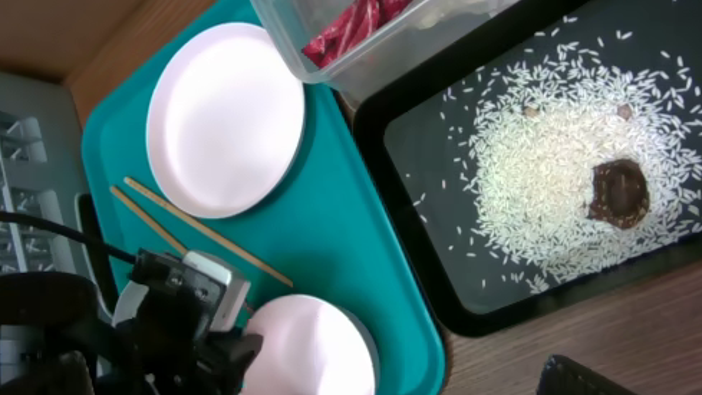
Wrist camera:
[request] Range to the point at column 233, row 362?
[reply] 287 millimetres
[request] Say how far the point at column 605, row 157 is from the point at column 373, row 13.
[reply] 181 millimetres
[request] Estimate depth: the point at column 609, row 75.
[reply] 326 millimetres
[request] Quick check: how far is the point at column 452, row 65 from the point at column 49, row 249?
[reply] 420 millimetres
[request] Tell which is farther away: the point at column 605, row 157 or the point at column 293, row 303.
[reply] the point at column 293, row 303
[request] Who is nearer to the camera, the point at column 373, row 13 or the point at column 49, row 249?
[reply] the point at column 373, row 13
